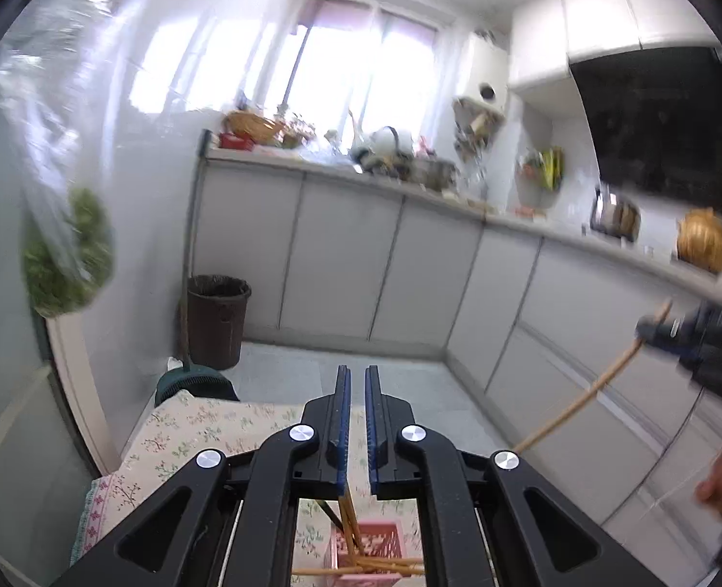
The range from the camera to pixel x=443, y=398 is 1.174 m.
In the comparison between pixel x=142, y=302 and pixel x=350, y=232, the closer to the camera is pixel x=142, y=302.
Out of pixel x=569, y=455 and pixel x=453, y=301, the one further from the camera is pixel x=453, y=301.
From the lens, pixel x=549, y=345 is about 0.820 m away.
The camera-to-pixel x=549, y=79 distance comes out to 0.992 m.
